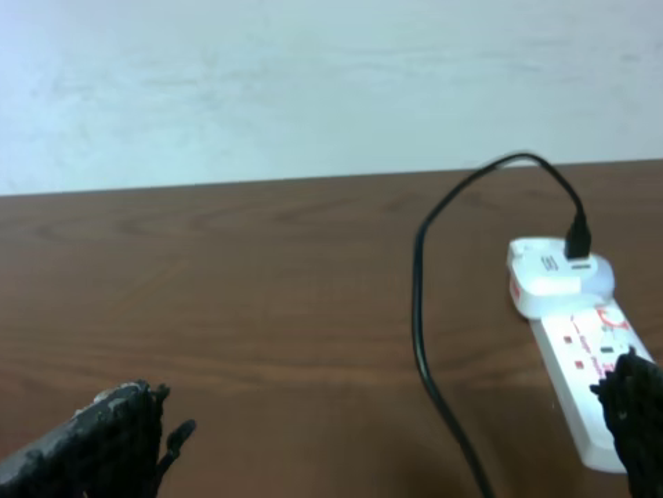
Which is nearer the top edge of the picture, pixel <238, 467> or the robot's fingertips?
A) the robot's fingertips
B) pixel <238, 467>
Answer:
A) the robot's fingertips
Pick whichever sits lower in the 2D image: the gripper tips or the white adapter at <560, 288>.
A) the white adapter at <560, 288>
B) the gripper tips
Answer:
B) the gripper tips
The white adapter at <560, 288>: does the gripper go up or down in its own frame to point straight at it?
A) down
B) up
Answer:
A) down
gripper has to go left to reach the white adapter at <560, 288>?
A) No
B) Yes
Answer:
A) No
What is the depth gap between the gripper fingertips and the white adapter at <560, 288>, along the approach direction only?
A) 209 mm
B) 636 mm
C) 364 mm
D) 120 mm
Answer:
A) 209 mm
